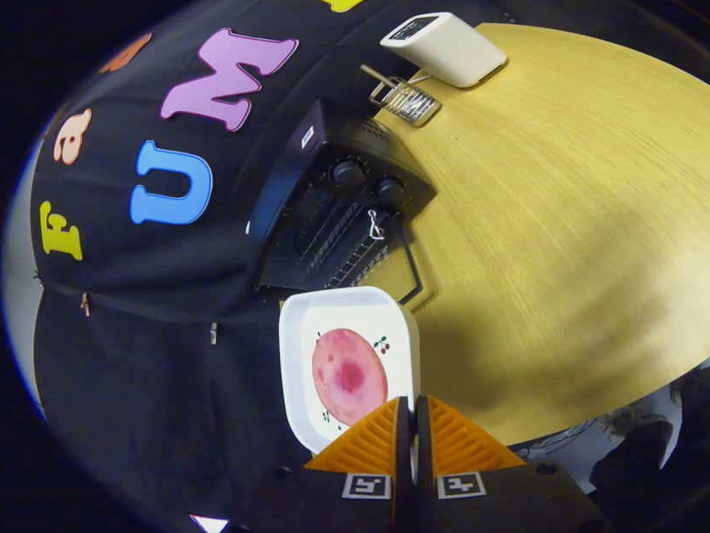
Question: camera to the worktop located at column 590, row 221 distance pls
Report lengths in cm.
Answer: 20.5 cm

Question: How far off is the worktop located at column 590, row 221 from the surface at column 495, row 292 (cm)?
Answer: 14.4 cm

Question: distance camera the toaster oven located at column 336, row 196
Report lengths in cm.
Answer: 34.7 cm

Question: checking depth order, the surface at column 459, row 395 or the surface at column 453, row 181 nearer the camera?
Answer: The surface at column 459, row 395

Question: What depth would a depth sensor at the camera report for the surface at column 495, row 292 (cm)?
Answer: 29.2 cm

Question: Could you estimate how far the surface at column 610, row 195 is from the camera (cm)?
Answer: 18.6 cm

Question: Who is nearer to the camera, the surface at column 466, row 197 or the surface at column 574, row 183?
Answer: The surface at column 574, row 183

